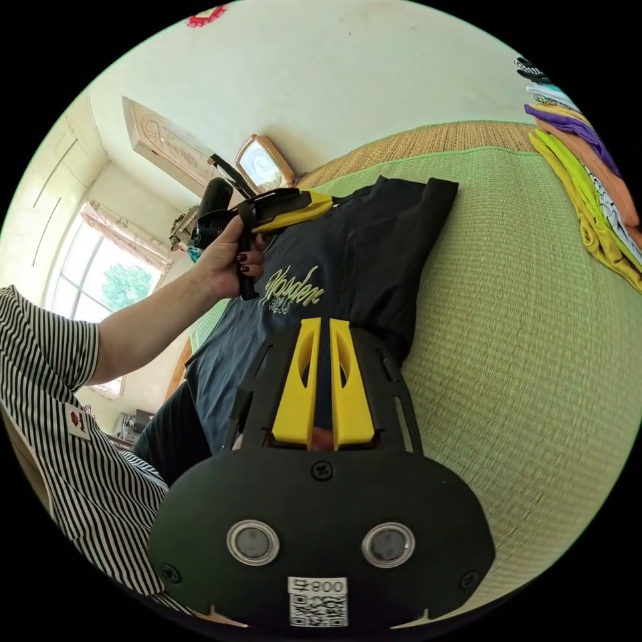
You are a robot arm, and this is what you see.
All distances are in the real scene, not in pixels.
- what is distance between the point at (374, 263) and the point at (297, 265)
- ~7 in
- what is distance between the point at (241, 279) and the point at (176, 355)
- ~130 in
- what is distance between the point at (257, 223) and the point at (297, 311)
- ~5 in
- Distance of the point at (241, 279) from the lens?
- ~9 in
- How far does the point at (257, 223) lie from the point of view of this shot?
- ~7 in
